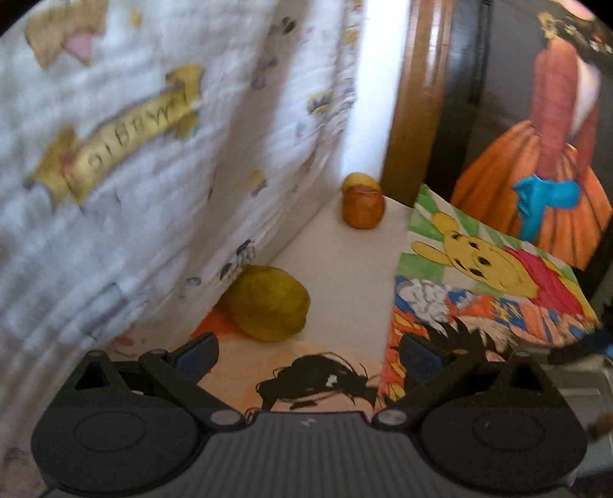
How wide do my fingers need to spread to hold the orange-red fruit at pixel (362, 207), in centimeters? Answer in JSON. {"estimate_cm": 5.9}
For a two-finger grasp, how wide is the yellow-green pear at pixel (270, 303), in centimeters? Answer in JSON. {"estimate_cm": 5.9}
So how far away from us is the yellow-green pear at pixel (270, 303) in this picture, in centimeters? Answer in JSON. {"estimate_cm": 19.4}
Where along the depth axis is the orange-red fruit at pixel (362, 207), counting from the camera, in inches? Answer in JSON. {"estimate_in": 14.4}
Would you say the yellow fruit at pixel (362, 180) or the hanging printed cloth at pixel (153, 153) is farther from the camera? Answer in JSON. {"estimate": "yellow fruit"}
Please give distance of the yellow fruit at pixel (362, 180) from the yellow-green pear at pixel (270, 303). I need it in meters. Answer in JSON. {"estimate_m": 0.290}
